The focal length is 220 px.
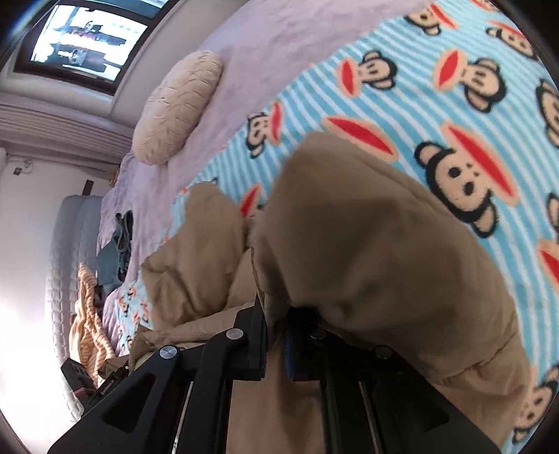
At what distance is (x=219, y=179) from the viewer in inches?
11.12

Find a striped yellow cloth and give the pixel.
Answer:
(87,314)

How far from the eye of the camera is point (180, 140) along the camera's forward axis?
0.397 meters

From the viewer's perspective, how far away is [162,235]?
1.357ft

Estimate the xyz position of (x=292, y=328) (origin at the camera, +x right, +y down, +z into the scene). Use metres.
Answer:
(0.006, 0.040, 0.087)

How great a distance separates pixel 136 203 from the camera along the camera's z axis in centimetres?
66.9

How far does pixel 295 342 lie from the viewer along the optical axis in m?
0.078

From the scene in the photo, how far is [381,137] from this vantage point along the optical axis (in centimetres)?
14.7

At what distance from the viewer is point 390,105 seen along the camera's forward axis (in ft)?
0.464

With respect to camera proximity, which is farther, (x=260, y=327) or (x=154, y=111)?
(x=154, y=111)

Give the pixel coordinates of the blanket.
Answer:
(454, 87)

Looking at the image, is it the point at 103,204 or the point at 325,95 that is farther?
the point at 103,204

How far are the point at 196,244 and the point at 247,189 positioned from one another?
85 millimetres

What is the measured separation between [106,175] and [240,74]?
191.7cm

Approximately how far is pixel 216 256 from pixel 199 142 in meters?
0.279

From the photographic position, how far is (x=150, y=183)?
57.8 centimetres

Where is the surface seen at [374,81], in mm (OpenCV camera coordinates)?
(93, -149, 151)

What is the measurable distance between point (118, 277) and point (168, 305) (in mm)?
692
